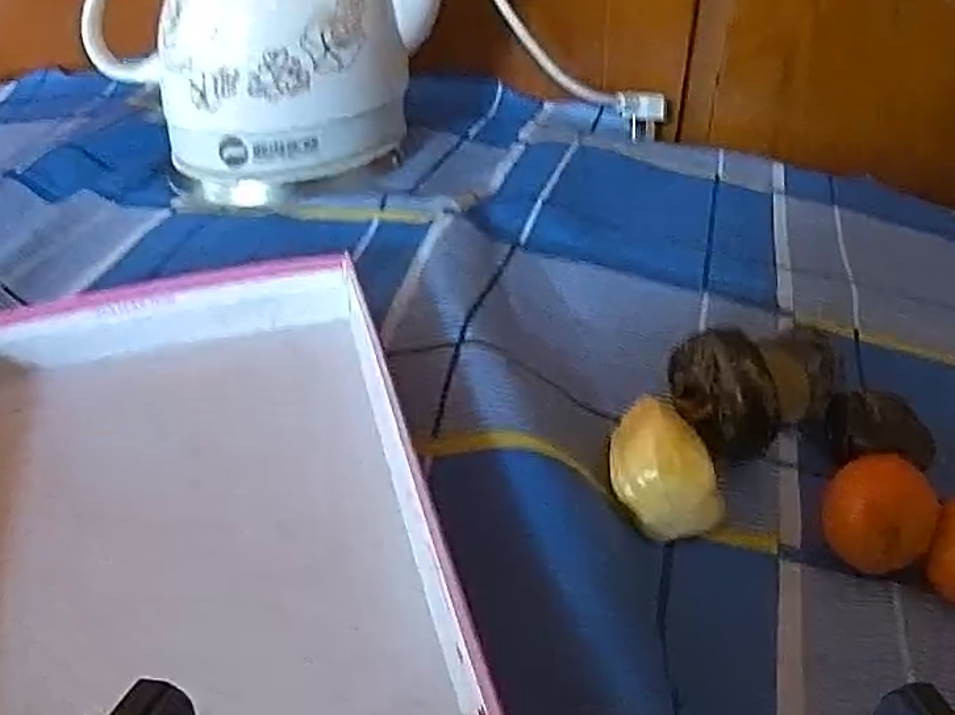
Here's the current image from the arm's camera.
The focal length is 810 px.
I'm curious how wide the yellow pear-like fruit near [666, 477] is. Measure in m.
Somewhere near 0.033 metres.

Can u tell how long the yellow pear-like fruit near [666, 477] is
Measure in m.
0.046 metres, roughly.

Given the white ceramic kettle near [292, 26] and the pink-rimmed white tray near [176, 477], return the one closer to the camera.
Pretty sure it's the pink-rimmed white tray.

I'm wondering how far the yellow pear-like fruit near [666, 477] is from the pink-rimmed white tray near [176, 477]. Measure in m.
Best guess: 0.166 metres.

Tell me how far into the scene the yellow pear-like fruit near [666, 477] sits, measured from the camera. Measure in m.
The depth is 0.255 metres.

